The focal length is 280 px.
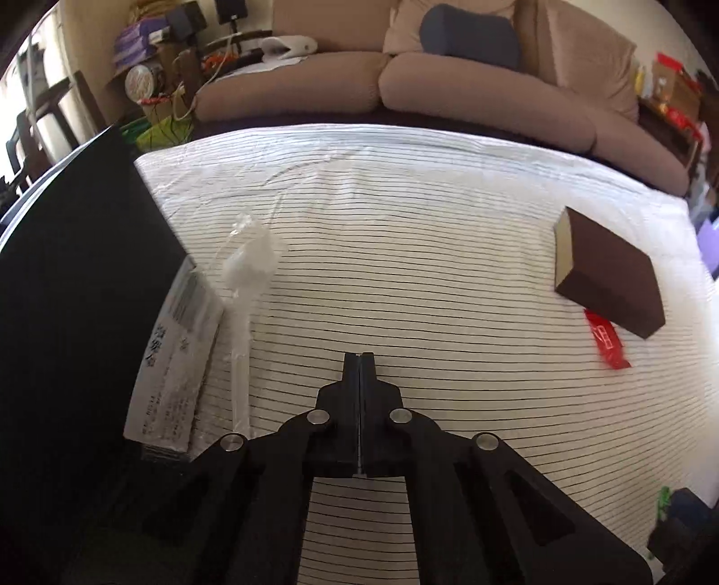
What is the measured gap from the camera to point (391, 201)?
7.20 inches

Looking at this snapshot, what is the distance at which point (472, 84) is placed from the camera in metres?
0.518

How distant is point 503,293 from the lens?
0.458ft

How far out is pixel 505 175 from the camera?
19.4cm

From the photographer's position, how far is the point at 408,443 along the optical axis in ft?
0.226

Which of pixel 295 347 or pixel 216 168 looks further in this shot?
pixel 216 168

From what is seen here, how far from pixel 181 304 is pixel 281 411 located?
0.210 feet

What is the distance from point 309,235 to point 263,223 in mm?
37

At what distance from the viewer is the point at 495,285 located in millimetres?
143

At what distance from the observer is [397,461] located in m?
0.065

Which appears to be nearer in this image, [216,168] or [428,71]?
[216,168]

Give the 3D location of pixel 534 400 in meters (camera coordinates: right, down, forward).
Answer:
(0.085, 0.052, 0.106)

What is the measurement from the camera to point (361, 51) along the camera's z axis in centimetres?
76.1

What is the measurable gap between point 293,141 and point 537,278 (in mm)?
235

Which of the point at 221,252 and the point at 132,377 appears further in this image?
the point at 221,252

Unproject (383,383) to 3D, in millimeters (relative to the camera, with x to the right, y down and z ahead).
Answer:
(10, 34, 99)

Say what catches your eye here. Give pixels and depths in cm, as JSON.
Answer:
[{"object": "wrapped plastic spoon", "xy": [246, 289], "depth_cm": 14.9}, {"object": "striped worktop", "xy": [404, 270], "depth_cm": 15.1}]

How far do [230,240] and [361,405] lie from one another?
14.1 centimetres
